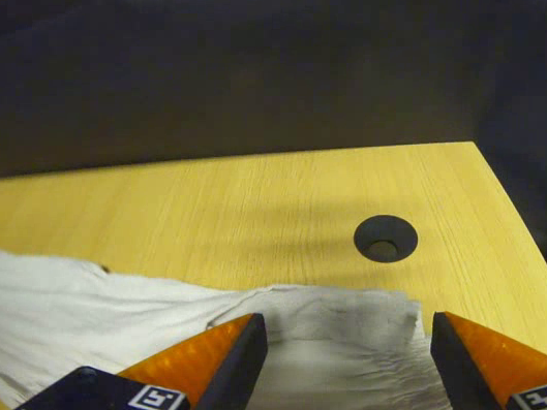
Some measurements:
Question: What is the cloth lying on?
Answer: It is lying on a light wood-grain tabletop.

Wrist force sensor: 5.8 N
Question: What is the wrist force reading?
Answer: The wrist force sensor reads 5.8 N.

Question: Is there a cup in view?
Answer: No, there isn't.

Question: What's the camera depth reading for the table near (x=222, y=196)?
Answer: 0.368 m

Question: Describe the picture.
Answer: A gripper with orange and black fingers is over a crumpled whitish cloth on a wood-grain table that has a dark round hole in it.

